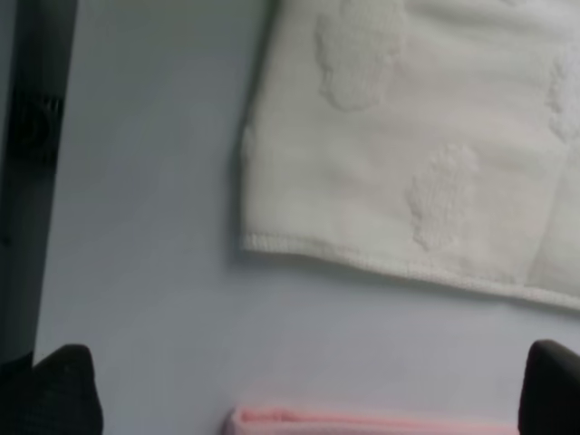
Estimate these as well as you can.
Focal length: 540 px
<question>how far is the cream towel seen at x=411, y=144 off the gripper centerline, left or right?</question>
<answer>Probably 4 centimeters to the right.</answer>
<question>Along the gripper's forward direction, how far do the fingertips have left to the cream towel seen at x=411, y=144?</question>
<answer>The cream towel seen at x=411, y=144 is 9 centimeters ahead.</answer>
